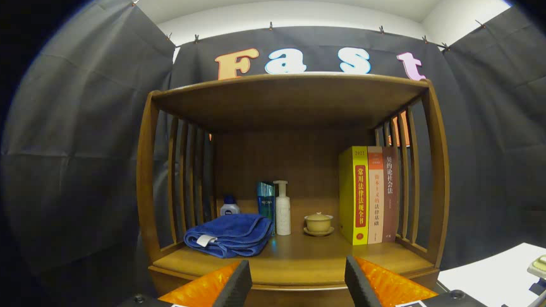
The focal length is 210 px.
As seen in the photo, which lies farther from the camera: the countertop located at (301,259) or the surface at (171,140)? The surface at (171,140) sits farther back.
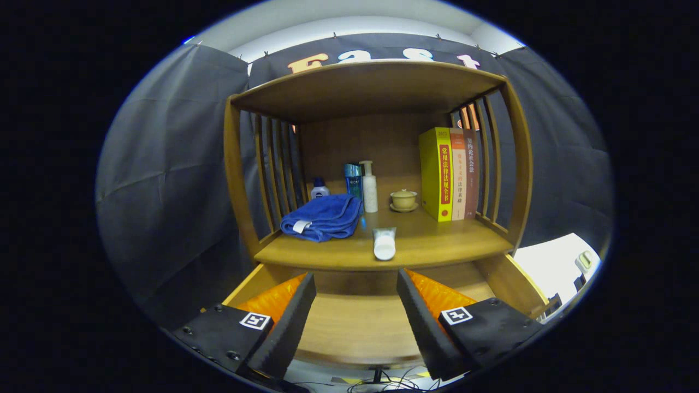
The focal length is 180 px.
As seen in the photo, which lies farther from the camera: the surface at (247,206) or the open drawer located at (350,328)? The surface at (247,206) sits farther back.
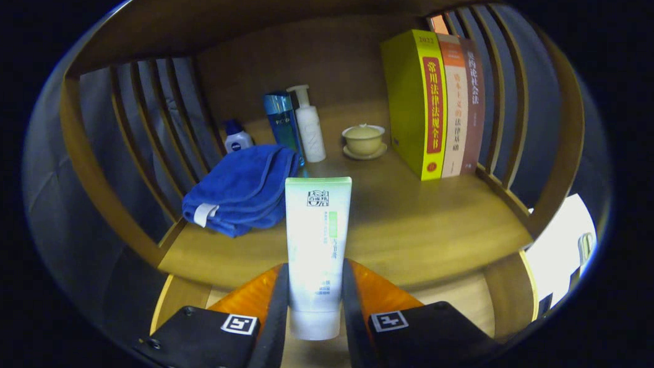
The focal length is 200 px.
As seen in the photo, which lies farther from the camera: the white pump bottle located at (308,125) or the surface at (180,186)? The white pump bottle located at (308,125) sits farther back.
